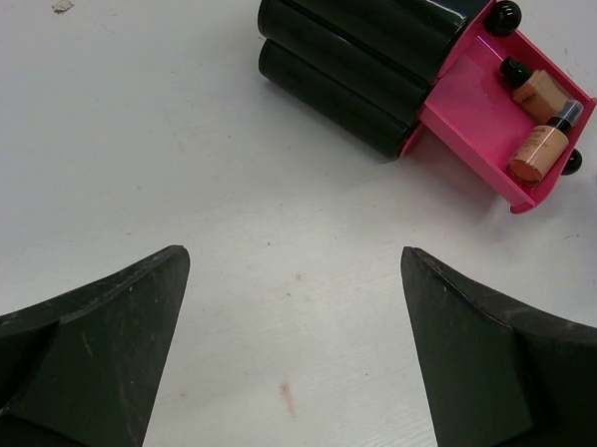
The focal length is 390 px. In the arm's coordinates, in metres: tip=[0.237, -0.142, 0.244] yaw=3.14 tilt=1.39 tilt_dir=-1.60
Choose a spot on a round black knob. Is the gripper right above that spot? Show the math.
Round black knob: at (504, 18)
Spot straight below the gripper: (272, 352)
Offset right in the picture: about 0.184 m
Offset up in the picture: about 0.253 m
Picture right, in the arm's axes = (cos(yaw), sin(yaw)) = (cos(3.14), sin(3.14)) = (-1.000, 0.002)
Picture up, in the arm's axes = (-sin(yaw), cos(yaw)) = (-0.002, -1.000)
Move = offset right * picture right + offset up * picture up = 0.184 * (-1.000, 0.002) + 0.253 * (-0.002, -1.000) = (-0.185, -0.253) m
Target = tip + move = (0.237, -0.142) + (-0.185, -0.253) = (0.052, -0.395) m
Length of the move = sqrt((-0.185)^2 + (-0.253)^2) = 0.313 m
Lined up (within 0.02 m)? 0.313 >= 0.02, so no
